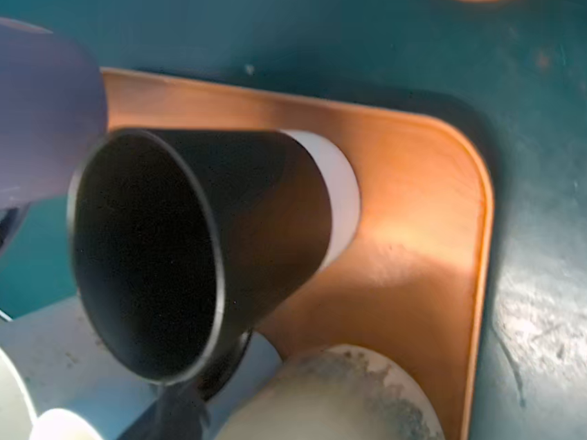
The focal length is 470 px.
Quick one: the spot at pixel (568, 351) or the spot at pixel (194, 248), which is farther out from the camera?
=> Looks like the spot at pixel (194, 248).
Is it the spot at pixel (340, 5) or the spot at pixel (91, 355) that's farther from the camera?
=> Farther: the spot at pixel (91, 355)
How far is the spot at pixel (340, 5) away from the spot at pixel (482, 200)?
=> Straight line: 117 mm.
